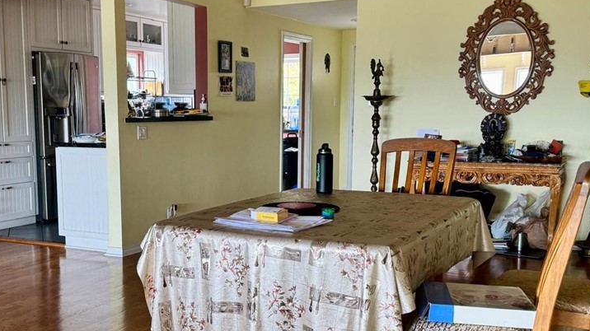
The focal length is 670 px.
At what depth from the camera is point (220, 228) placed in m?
2.40

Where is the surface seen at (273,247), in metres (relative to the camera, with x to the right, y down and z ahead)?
(-0.07, 0.28, 2.25)

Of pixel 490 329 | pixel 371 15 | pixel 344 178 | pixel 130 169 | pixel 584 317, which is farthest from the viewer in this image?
pixel 344 178

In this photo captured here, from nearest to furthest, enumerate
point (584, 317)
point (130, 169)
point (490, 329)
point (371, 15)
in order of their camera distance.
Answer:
point (490, 329) → point (584, 317) → point (130, 169) → point (371, 15)

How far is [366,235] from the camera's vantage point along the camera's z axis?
2302 mm

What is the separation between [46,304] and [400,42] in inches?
150

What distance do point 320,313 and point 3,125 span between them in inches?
188

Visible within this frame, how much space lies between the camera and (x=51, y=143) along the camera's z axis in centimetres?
638

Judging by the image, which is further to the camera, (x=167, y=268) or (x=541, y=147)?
(x=541, y=147)

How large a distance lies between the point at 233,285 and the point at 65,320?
156cm

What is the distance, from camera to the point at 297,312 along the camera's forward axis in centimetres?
226

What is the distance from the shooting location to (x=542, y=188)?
575cm

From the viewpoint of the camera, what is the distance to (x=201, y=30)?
6015mm

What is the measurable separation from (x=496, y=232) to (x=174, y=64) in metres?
3.16

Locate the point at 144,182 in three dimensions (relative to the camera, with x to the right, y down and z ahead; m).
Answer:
(-1.21, 0.14, 5.32)

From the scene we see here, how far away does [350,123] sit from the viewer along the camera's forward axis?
8.81 metres

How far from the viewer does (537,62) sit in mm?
5595

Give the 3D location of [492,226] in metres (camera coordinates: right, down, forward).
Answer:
(1.59, 0.50, 5.56)

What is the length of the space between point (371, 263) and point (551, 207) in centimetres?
351

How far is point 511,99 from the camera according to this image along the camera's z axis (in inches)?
224

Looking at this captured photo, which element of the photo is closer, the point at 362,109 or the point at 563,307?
the point at 563,307

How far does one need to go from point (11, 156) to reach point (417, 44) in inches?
151

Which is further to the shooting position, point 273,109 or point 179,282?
point 273,109
